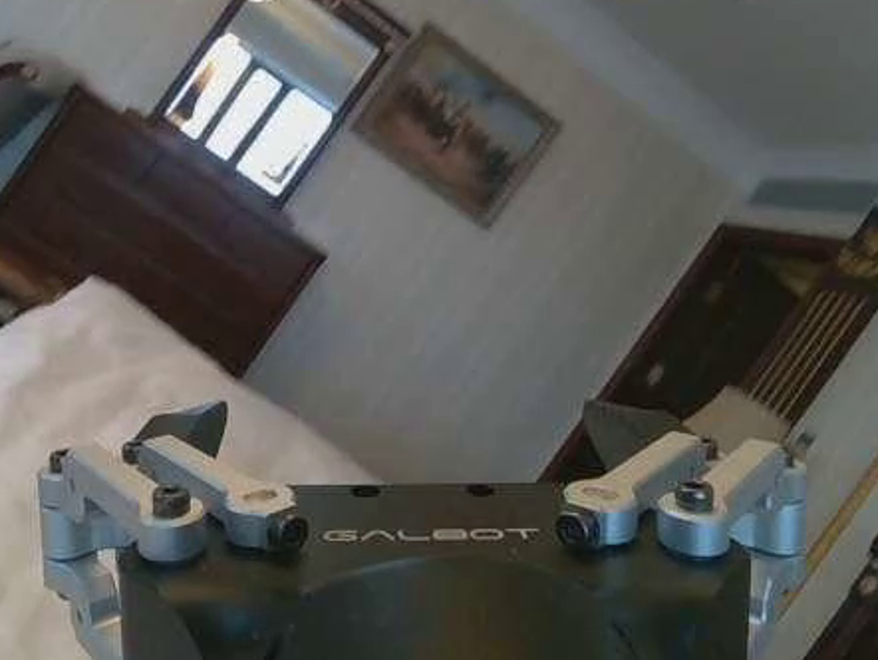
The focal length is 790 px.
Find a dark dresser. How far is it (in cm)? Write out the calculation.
Pixel: (116, 201)
Edge pixels: (34, 150), (282, 316)
Span in pixels = √((282 - 34)² + (316 - 150)²) = 298 px
Physical span ≈ 113.2 cm
Depth = focal length · physical span / span in pixels = 790 · 113.2 / 298 = 300.1 cm
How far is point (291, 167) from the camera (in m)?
3.522
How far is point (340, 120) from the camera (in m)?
3.529
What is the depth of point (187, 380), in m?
1.402
